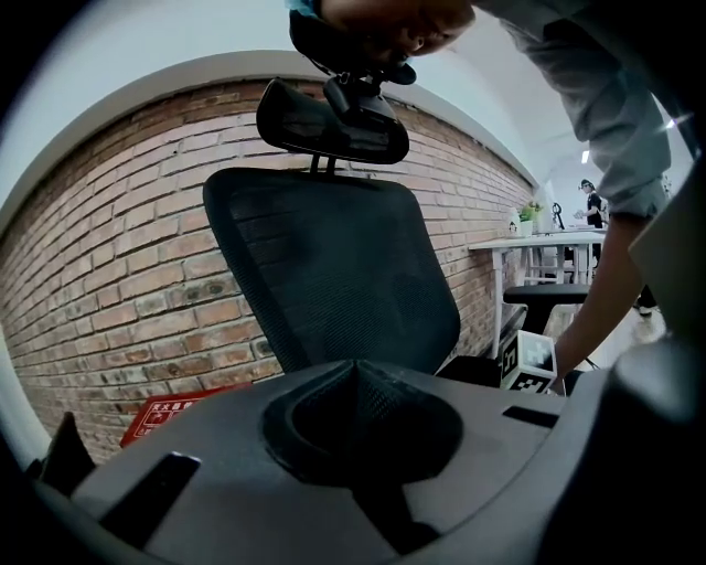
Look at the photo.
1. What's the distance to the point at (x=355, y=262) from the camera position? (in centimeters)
35.5 cm
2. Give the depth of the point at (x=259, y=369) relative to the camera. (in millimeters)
424 mm
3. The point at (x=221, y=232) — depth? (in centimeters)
23.2 cm
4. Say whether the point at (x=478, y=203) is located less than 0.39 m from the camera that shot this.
Nope
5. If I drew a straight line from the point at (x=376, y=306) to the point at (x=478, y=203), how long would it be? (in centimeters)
110.5 cm
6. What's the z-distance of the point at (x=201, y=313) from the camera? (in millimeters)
365 mm
